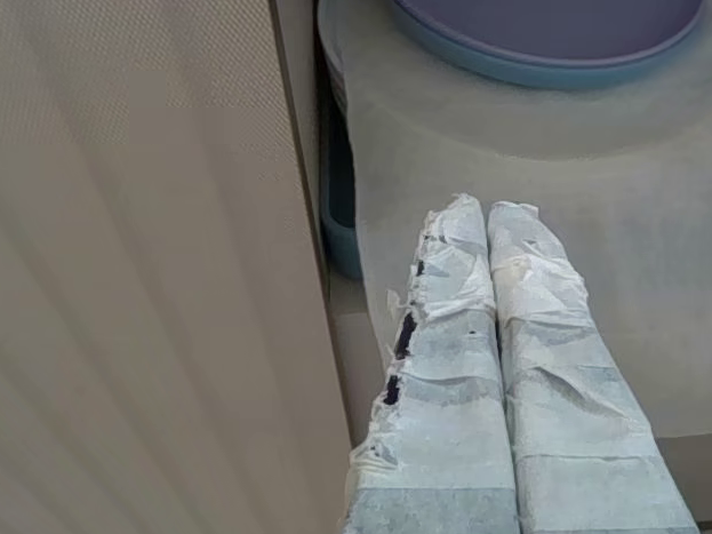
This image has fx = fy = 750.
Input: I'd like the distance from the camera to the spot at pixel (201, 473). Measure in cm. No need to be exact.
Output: 52 cm
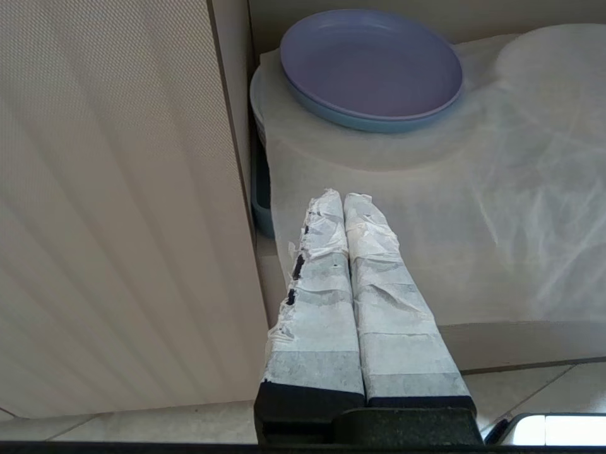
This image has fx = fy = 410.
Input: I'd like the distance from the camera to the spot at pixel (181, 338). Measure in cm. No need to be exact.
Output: 51 cm
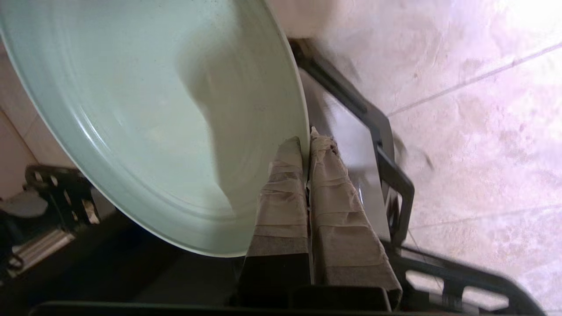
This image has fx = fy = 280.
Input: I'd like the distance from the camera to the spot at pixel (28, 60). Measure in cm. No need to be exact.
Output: 16 cm
